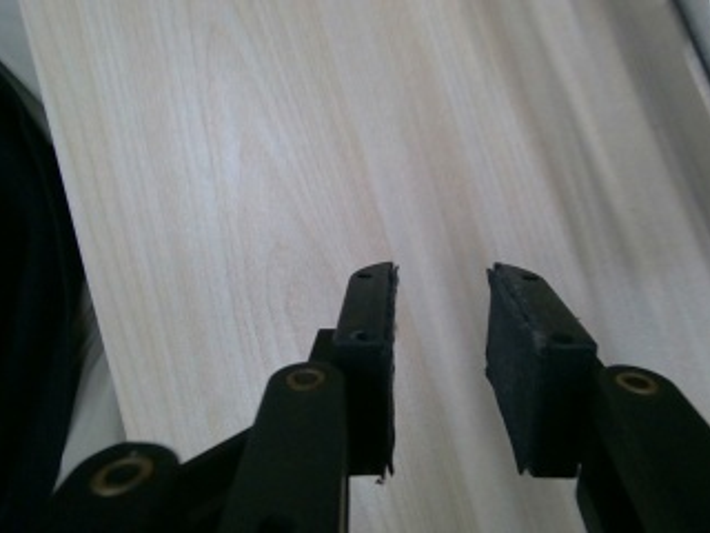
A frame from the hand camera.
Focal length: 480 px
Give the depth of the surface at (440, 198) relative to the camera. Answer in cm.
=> Maybe 15.6 centimetres.
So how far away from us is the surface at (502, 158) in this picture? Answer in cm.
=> The surface at (502, 158) sits about 15.3 centimetres away.
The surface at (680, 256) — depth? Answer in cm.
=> 14.3 centimetres, roughly.
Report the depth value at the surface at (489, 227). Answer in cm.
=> It's about 15.3 centimetres away.
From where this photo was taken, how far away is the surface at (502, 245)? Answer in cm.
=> Estimated at 15.2 centimetres.
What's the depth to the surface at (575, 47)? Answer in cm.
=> Close to 15.1 centimetres.
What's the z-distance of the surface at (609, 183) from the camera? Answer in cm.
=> Depth: 14.7 centimetres.
